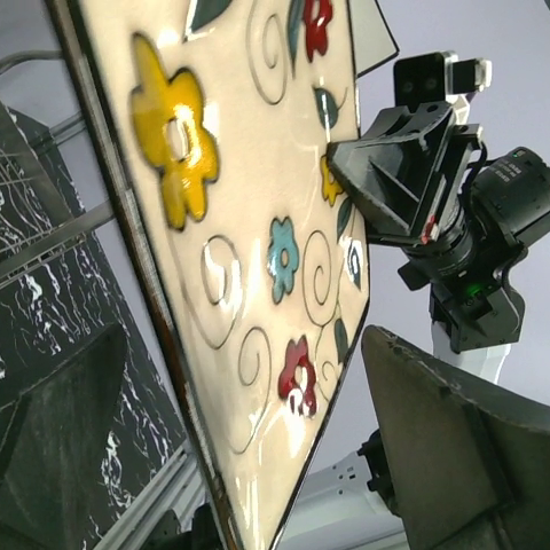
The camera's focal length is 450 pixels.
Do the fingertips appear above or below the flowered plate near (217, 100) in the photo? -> The fingertips appear below the flowered plate near (217, 100) in the photo.
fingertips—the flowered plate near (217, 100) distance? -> The separation between the fingertips and the flowered plate measures 7.5cm.
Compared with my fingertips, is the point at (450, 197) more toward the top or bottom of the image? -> The point at (450, 197) is closer to the top edge than the fingertips.
